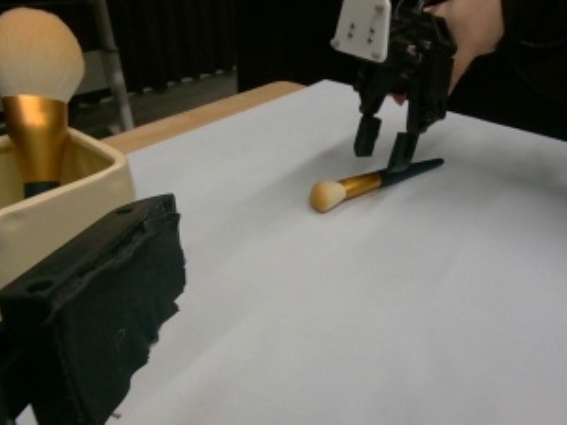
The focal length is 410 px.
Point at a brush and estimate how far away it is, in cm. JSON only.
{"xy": [33, 59], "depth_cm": 21.3}
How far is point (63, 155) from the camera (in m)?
0.232
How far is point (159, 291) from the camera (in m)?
0.079
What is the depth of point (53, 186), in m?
0.224
